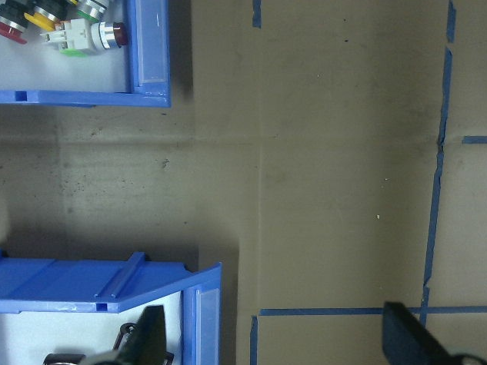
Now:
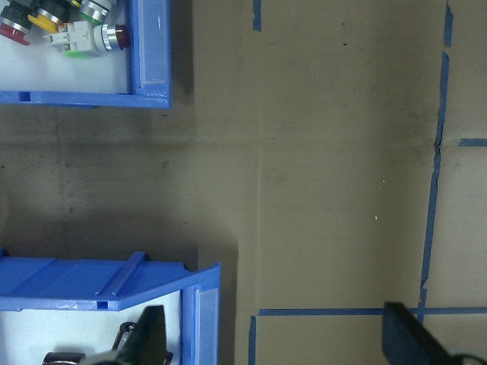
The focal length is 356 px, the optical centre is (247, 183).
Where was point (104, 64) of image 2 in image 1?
[102, 62]
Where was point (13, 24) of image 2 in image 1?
[9, 23]
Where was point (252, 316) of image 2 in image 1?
[254, 317]
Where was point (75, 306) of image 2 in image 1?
[75, 308]
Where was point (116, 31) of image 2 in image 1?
[114, 28]
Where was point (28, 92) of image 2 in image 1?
[24, 92]
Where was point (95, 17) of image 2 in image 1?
[92, 14]
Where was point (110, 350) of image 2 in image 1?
[110, 350]
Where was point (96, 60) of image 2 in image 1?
[94, 58]
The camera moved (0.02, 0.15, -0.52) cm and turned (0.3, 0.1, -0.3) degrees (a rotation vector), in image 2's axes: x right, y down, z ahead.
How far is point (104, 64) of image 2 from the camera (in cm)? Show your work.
Match in image 1: (102, 62)
Lens distortion: small
With the camera's turn undone = (102, 62) rotated by (-0.3, -0.1, 0.3) degrees = (102, 63)
Shift in x = 102 - 104 = -2 px, too small to triangulate
Estimated depth ~ 41.6 cm
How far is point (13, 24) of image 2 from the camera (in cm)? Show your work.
Match in image 1: (9, 23)
Lens distortion: small
With the camera's turn undone = (9, 23) rotated by (-0.3, -0.1, 0.3) degrees = (9, 24)
Shift in x = 9 - 13 = -4 px, too small to triangulate
Estimated depth ~ 37.7 cm
